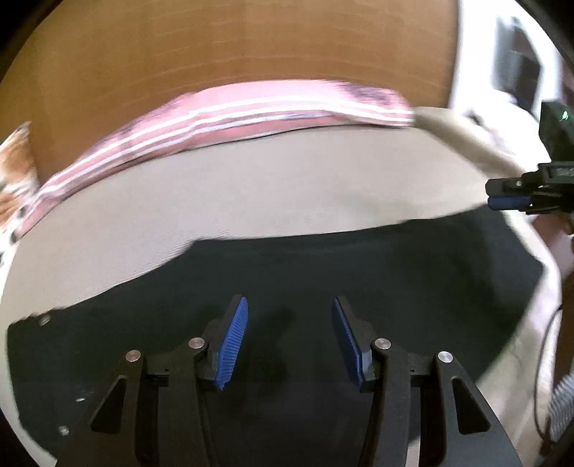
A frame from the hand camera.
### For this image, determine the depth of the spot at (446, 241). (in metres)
approx. 0.232 m

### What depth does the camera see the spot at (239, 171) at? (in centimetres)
approx. 31.6 cm

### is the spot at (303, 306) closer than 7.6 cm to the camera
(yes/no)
no

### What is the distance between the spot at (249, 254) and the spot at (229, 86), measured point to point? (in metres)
approx. 0.359 m

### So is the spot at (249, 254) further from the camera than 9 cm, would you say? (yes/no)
yes

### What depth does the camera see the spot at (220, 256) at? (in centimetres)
approx. 20.5 cm

